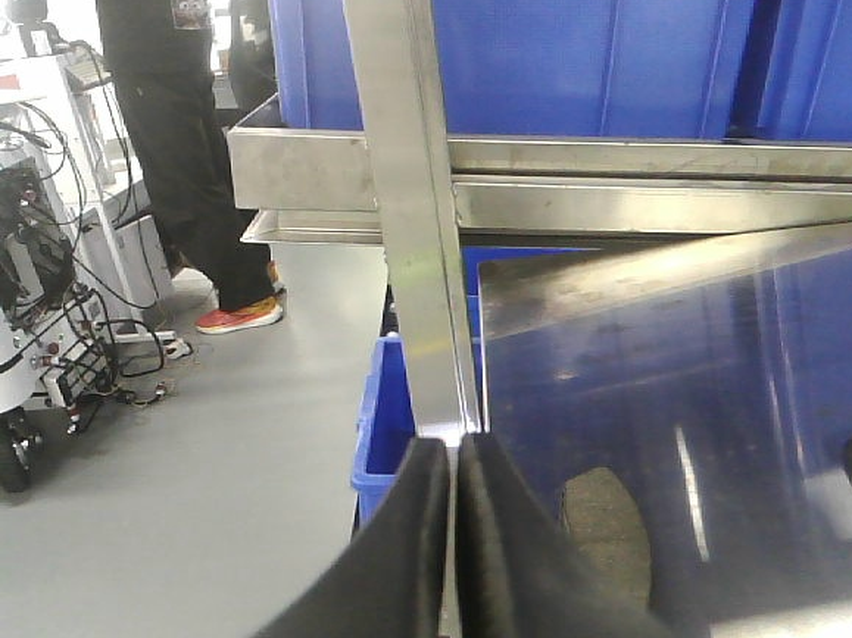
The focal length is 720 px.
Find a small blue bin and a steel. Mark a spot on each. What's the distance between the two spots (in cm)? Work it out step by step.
Small blue bin: pixel (851, 69), depth ≈ 66.7 cm
Steel: pixel (495, 205), depth ≈ 61.9 cm
Offset across the image ≈ 35.4 cm
Depth offset = 66.7 - 61.9 = 4.8 cm
Distance = √(offset across the image² + depth offset²) = √(35.4² + 4.8²) = 35.7 cm
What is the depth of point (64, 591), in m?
1.512
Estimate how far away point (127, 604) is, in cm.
146.2
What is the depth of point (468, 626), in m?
0.087
